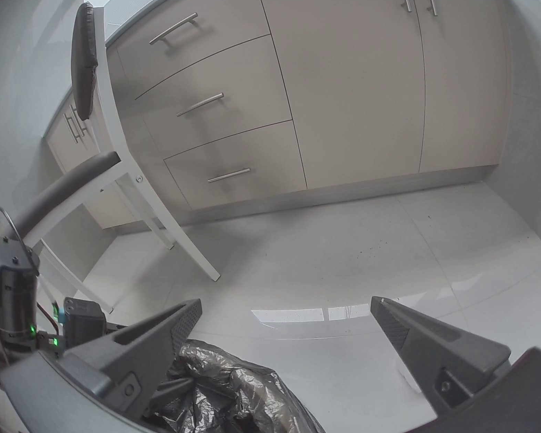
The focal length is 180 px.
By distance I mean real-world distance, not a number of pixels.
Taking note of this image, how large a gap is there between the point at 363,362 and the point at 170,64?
825 mm

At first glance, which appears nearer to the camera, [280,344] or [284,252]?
[280,344]

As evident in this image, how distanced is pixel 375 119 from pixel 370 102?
0.05m

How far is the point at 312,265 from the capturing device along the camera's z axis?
0.48m

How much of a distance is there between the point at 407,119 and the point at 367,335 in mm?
544

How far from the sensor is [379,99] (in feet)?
1.16

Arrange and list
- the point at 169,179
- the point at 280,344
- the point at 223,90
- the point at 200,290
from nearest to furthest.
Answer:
the point at 280,344
the point at 223,90
the point at 200,290
the point at 169,179

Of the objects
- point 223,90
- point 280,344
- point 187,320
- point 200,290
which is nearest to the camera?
point 187,320

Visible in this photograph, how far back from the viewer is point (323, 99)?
1.261ft

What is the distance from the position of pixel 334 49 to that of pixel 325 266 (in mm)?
546

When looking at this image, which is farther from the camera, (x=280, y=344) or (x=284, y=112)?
(x=284, y=112)

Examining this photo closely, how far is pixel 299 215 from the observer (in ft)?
2.15

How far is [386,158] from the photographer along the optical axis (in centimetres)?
45.3

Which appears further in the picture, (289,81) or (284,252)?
(284,252)

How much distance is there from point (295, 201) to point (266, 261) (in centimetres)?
26.0

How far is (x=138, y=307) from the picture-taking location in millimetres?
509

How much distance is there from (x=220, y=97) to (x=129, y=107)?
34.1cm

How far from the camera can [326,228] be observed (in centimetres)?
56.5

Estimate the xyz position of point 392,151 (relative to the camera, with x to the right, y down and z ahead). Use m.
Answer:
(0.357, -0.190, 0.435)

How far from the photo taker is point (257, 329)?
380 mm

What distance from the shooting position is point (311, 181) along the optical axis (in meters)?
0.54

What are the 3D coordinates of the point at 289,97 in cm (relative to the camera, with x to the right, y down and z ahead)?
(4.5, -29.9, 39.3)

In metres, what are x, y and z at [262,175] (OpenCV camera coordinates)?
(-0.025, -0.128, 0.553)
